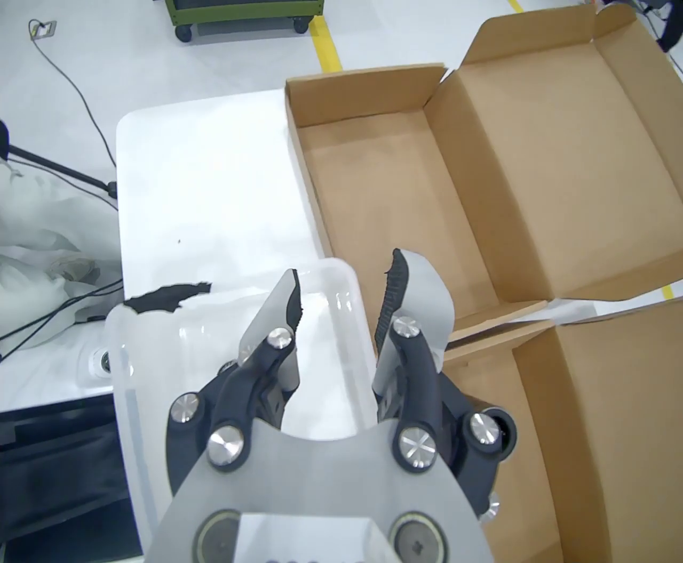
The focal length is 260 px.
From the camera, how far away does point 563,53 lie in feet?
0.977

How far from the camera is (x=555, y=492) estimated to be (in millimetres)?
267

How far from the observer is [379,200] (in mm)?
331

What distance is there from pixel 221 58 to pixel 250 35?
0.198 m

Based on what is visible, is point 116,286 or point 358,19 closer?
point 116,286

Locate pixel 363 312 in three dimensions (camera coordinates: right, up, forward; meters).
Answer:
(0.024, -0.034, 0.206)

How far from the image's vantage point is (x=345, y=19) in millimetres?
1228

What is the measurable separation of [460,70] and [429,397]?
0.401 metres

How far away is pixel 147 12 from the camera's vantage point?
1.108 meters

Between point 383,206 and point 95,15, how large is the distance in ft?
6.034

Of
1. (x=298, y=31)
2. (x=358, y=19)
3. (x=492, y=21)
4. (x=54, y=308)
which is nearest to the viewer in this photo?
(x=492, y=21)

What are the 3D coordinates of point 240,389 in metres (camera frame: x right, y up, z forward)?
(-0.026, -0.033, 0.070)

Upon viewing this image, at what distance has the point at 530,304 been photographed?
0.854ft

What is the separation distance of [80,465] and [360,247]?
0.698m

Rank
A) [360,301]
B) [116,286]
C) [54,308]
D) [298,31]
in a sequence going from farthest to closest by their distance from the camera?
[298,31] → [116,286] → [54,308] → [360,301]

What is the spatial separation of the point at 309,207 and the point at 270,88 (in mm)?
1046

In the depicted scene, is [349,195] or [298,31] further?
[298,31]

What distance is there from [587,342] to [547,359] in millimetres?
42

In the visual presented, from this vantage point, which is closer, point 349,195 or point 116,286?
point 349,195

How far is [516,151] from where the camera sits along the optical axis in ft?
0.940

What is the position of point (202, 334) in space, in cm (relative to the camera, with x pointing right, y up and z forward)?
(-14.4, -7.1, 28.0)

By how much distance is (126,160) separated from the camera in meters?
0.315

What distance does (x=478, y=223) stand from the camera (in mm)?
325
